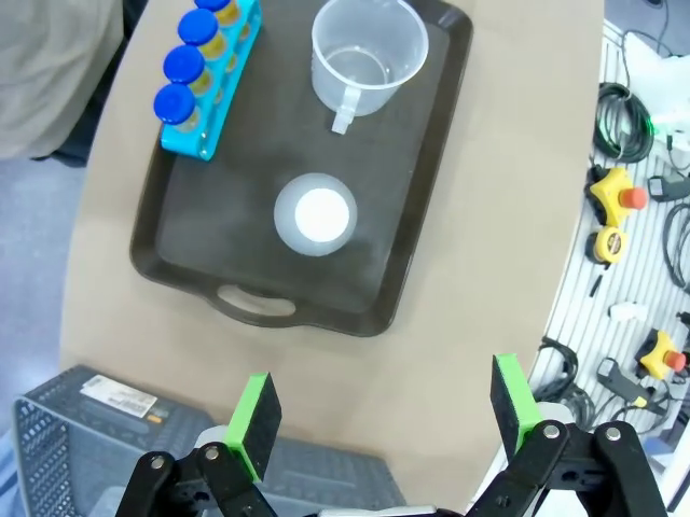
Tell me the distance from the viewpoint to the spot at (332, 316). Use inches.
16.4
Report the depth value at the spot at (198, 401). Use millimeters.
425
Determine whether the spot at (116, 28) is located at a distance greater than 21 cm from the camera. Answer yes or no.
Yes
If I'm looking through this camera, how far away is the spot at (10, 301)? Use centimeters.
121.8
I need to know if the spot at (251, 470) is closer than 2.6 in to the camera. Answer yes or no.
No
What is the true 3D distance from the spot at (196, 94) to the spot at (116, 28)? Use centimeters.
24.3
